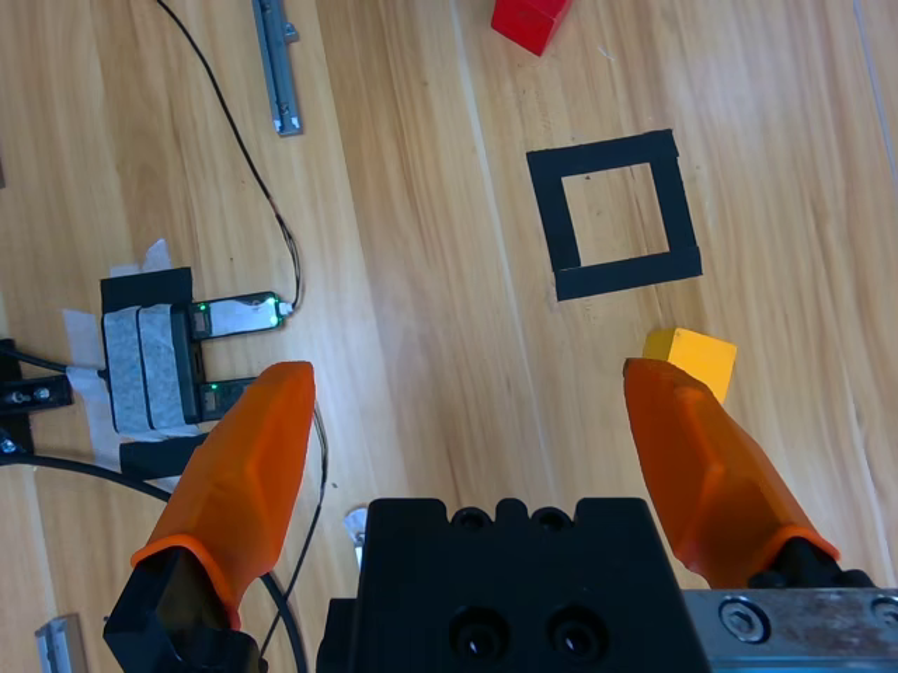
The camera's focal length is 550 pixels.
how far away is the yellow cube located at (706,358) from the red cube located at (528,21)
No need to be exact. Answer in a sentence.

The yellow cube located at (706,358) lies at a distance from the red cube located at (528,21) of about 24 centimetres.

20 centimetres of clearance, enough for the black tape square located at (578,281)?

Yes.

the depth at the yellow cube located at (706,358)? No need to be exact. Answer in a sentence.

The distance between the lens and the yellow cube located at (706,358) is 33 centimetres.

